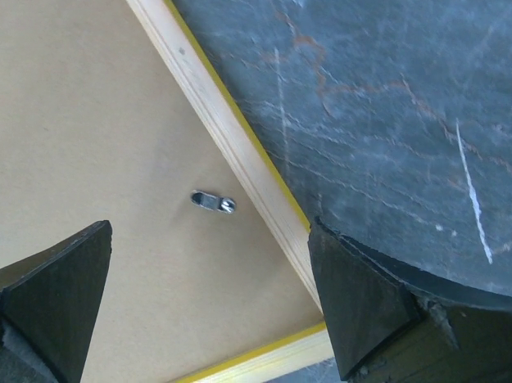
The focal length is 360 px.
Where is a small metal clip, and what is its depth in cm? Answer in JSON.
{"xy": [215, 203], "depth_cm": 19.3}
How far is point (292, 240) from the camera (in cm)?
18.4
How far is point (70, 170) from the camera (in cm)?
21.7
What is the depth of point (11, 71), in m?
0.214
